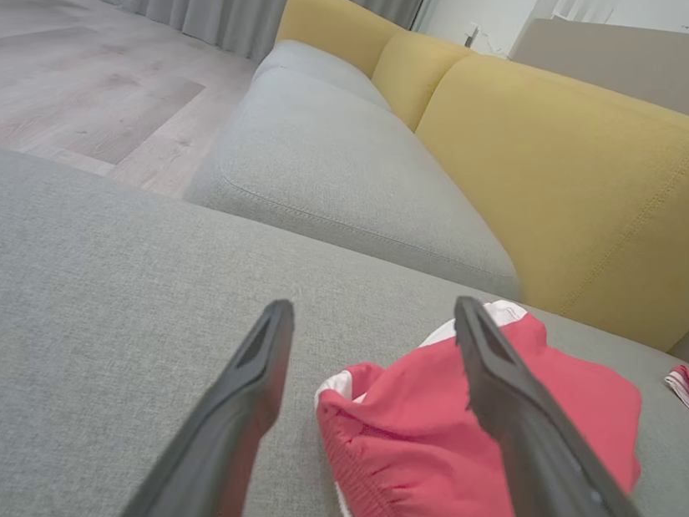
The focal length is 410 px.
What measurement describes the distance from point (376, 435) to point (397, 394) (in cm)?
2.8

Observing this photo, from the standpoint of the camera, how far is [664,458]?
30.8 centimetres

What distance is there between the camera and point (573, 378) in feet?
1.033

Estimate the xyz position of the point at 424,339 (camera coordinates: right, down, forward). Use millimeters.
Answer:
(65, 66, 325)

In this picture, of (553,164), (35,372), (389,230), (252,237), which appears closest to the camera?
(35,372)

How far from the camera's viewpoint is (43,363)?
0.199 meters

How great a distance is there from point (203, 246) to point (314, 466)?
0.659 ft

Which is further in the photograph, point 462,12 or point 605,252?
point 462,12

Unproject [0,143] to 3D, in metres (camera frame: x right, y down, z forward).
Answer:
(-0.843, -0.283, 1.033)

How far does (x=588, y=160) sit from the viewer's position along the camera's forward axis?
2.277 ft

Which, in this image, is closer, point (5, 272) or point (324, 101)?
point (5, 272)

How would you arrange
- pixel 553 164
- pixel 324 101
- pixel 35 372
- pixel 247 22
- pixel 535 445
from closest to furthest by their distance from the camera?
pixel 535 445 < pixel 35 372 < pixel 553 164 < pixel 324 101 < pixel 247 22

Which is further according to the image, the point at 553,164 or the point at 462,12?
the point at 462,12

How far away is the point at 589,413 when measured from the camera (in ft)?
0.908

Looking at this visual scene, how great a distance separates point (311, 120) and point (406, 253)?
0.401 metres

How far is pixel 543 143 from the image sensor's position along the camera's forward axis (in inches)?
32.61

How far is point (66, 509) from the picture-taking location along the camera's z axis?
153 mm

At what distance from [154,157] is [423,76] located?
1054 mm

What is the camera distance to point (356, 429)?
17.8 centimetres

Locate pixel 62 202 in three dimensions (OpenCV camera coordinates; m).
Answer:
(-0.216, -0.043, 0.323)

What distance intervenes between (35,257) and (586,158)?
0.780 m

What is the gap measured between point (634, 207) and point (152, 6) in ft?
12.019

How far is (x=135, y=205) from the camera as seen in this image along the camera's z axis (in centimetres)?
36.3
